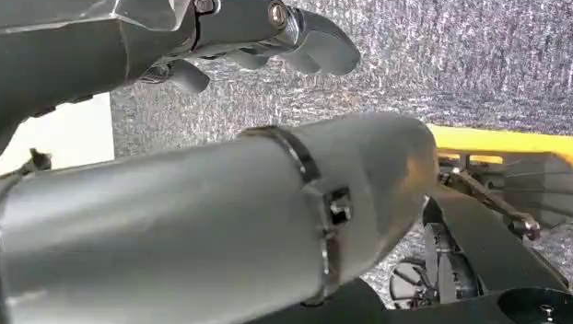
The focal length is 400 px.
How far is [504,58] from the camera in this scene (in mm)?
495

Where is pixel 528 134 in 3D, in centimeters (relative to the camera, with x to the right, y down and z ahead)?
(28.8, -3.3, 49.4)

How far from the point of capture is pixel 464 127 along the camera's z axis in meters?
0.531

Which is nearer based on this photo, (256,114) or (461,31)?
(461,31)

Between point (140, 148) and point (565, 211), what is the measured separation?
793 millimetres

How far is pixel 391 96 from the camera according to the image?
576mm

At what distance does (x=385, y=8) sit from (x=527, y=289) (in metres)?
0.441

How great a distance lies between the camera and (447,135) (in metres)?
0.542

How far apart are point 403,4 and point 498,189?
0.889 ft

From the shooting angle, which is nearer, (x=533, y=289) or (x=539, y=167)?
(x=533, y=289)

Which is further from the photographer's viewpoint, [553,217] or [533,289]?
[553,217]

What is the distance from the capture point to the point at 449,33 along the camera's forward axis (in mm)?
523

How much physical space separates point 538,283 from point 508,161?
0.311 m

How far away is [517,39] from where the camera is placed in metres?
0.485

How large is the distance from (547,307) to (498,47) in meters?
0.373

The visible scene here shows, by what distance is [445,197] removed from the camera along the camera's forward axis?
0.387 metres

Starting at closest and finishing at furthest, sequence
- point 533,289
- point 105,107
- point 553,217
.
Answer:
point 533,289
point 553,217
point 105,107

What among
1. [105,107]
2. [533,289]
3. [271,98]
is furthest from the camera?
[105,107]

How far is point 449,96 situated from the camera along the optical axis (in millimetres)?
535

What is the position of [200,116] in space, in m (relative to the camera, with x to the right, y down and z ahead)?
(-0.174, -0.091, 0.782)

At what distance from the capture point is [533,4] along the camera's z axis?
472mm

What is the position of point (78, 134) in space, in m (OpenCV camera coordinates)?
(-0.503, -0.066, 0.914)
